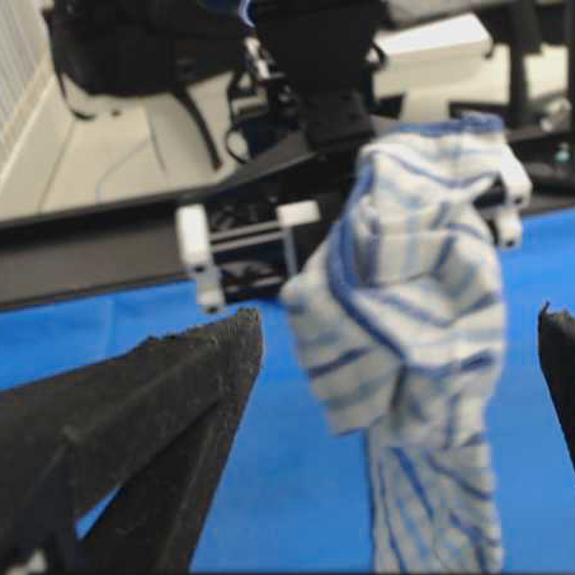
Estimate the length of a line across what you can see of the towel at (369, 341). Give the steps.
True size: about 6.5 cm
Edges: (295, 339), (505, 346)
Size in pixels = sqrt((505 - 295)^2 + (346 - 339)^2) = 210 px
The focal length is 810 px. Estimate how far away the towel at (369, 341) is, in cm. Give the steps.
Depth = focal length * true size / size in pixels = 810 * 6.5 / 210 = 25.1 cm
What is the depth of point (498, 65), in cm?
266.6
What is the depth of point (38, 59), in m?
2.933
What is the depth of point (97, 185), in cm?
261.9
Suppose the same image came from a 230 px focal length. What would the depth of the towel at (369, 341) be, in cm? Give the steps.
Depth = focal length * true size / size in pixels = 230 * 6.5 / 210 = 7.1 cm
